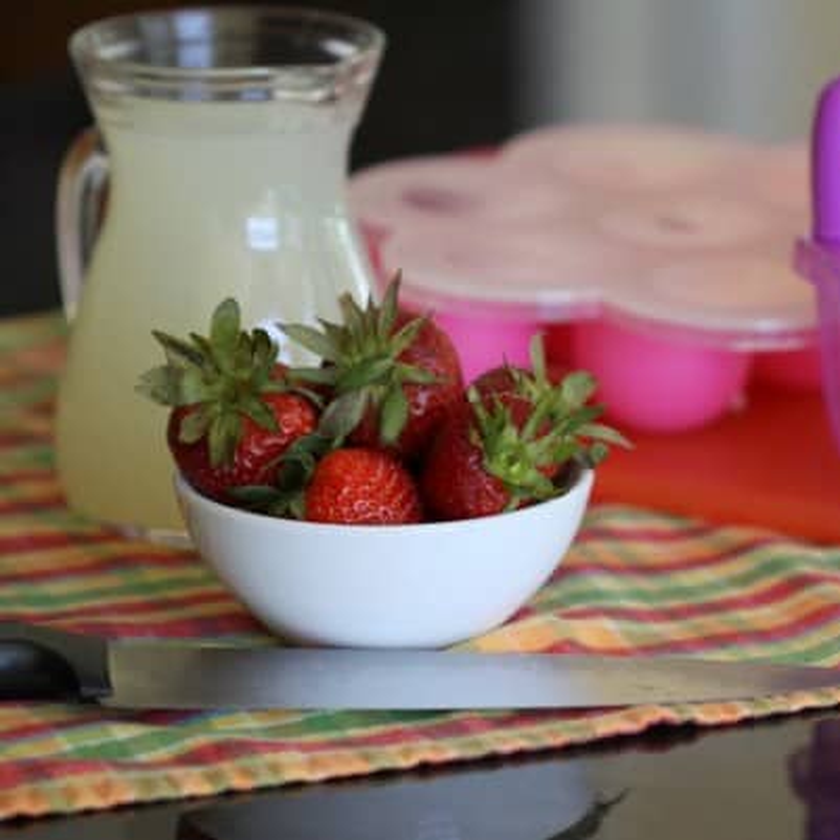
Query: Determine the distance from the strawberry at [514, 440] to the white ceramic bowl at [384, 568]. Round it.
Result: About 5 centimeters.
Query: How far is point [319, 107] from where the picture was taken? Round it.
Result: About 108 centimeters.
Query: Please determine whether the pink mold lid at [606, 231] is closer to the camera than the white ceramic bowl.
Result: No.
